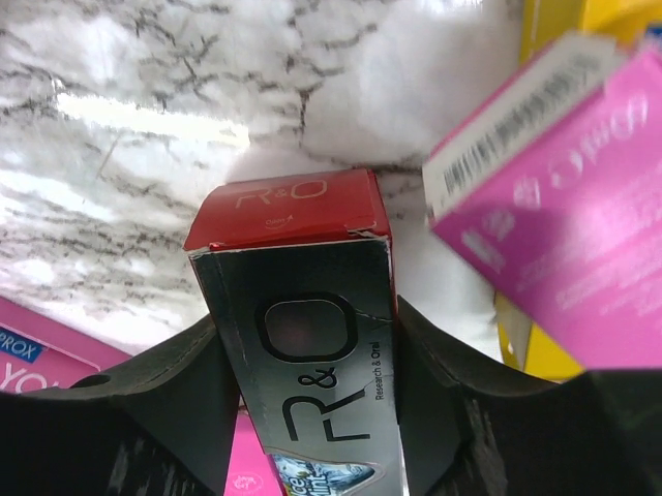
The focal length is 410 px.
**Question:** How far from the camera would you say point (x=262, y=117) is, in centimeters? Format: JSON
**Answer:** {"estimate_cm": 11.7}

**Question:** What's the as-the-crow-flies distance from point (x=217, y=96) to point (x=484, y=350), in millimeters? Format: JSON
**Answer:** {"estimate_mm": 134}

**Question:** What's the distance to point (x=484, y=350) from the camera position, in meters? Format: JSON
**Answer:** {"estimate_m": 0.162}

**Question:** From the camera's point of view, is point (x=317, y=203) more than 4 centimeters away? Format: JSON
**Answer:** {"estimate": true}

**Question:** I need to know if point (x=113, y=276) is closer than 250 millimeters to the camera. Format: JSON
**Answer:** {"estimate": true}

